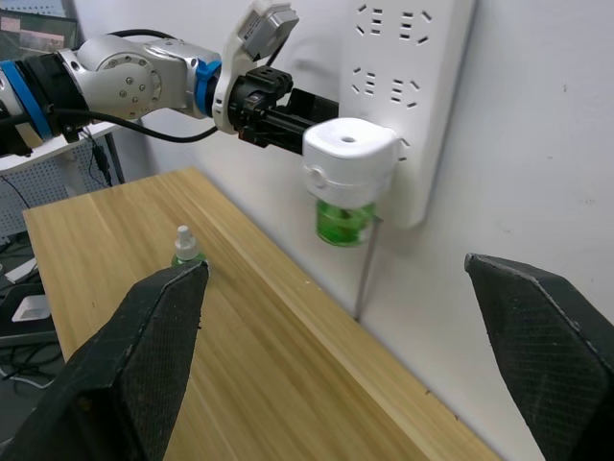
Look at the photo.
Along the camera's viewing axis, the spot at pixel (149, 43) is 12.7 inches out.
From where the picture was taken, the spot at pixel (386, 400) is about 14.7 inches away.
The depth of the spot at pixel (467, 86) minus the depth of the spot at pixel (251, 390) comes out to -4.7 inches.
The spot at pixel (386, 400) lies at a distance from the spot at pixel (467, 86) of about 11.6 inches.
